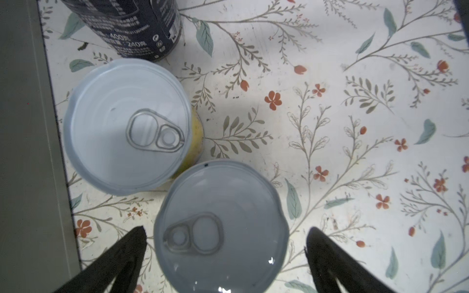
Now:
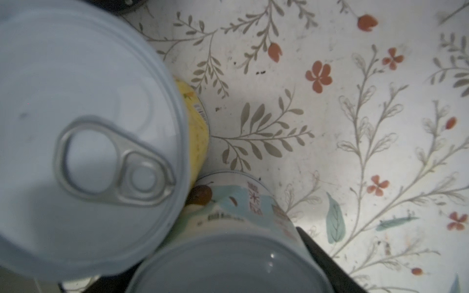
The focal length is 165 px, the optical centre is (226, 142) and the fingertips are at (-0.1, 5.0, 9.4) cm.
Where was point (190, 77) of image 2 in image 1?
[191, 99]
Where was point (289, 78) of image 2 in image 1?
[254, 100]
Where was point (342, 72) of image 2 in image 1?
[288, 97]
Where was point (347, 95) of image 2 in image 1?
[292, 111]
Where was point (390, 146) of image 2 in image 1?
[325, 145]
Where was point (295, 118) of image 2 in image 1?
[259, 126]
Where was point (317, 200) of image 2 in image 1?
[279, 184]
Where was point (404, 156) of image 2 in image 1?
[336, 152]
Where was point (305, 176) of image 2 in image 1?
[269, 166]
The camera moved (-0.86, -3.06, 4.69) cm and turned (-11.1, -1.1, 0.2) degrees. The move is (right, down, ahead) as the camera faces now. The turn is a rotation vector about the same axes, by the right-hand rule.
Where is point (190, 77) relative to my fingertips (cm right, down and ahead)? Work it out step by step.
Same point in image 1: (191, 99)
Lens distortion: small
With the camera's turn undone = (191, 99) rotated by (11.1, 1.1, -0.2) degrees = (192, 63)
Disparity in y = 63 - 77 = -14 px
Pixels from centre = 63 - 142 = -79 px
Depth = (focal length * move down - pixels from centre * move ahead) / disparity = (165 * (-3.06) - (-79) * 4.69) / (-14) = (-504.9 - (-370.51)) / (-14) = -134.39 / (-14) = 9.6 cm
Right of the camera: about -2.0 cm
Down from the camera: about -3.6 cm
From the fingertips = (right, down, depth) - fingertips = (-2.0, -3.6, 9.6) - (-0.1, 5.0, 9.4) = (-1.9, -8.6, 0.2) cm
Is that point where the fingertips would close? no
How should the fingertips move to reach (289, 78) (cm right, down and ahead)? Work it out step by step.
Same point in image 1: (254, 100)
Lens distortion: small
With the camera's turn undone = (254, 100) rotated by (11.1, 1.1, -0.2) degrees = (259, 63)
Disparity in x = 259 - 289 = -30 px
Pixels from centre = 259 - 226 = 33 px
Depth = (focal length * move right - pixels from centre * move ahead) / disparity = (165 * (-0.86) - 33 * 4.69) / (-30) = (-141.9 - 154.77) / (-30) = -296.67 / (-30) = 9.9 cm
Right of the camera = (x - centre x) * depth / focal length = (289 - 226) * 9.9 / 165 = 3.8 cm
Down from the camera = (y - centre y) * depth / focal length = (78 - 142) * 9.9 / 165 = -3.8 cm
From the fingertips = (right, down, depth) - fingertips = (3.8, -3.8, 9.9) - (-0.1, 5.0, 9.4) = (3.9, -8.8, 0.5) cm
Is that point where the fingertips would close? no
